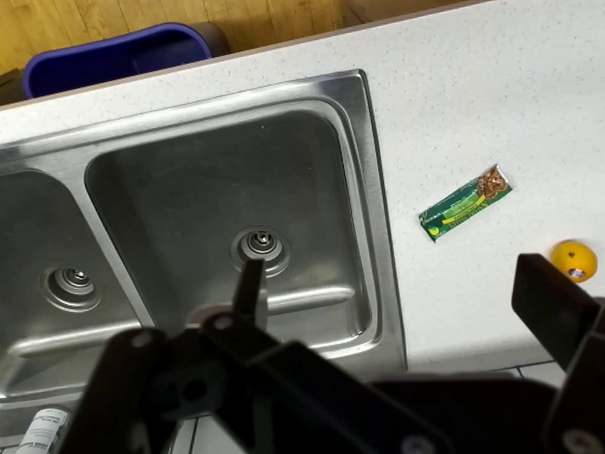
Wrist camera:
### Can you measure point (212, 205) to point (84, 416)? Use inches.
28.8 in.

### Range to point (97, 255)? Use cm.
82.4 cm.

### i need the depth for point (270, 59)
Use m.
0.551 m.

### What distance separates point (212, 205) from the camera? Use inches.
31.6 in.

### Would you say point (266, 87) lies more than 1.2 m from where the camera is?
No.

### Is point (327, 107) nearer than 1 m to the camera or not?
Yes.

